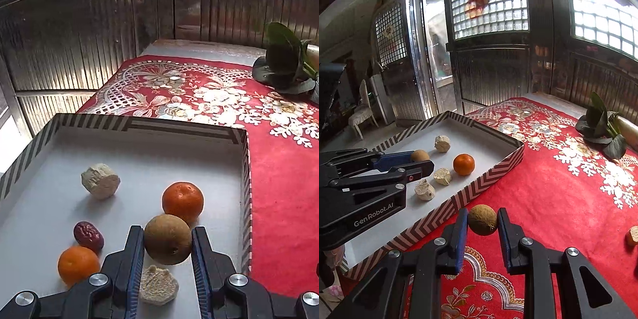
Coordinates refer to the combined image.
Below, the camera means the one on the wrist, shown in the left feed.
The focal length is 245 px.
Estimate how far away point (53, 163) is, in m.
0.26
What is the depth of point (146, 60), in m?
0.47
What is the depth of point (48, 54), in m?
0.76
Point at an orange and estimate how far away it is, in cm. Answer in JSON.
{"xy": [182, 198], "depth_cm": 18.8}
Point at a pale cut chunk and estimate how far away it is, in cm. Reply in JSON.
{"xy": [101, 181], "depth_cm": 20.5}
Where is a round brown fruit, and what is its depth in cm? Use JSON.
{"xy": [168, 239], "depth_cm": 10.8}
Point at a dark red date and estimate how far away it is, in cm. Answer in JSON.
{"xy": [89, 236], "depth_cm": 17.8}
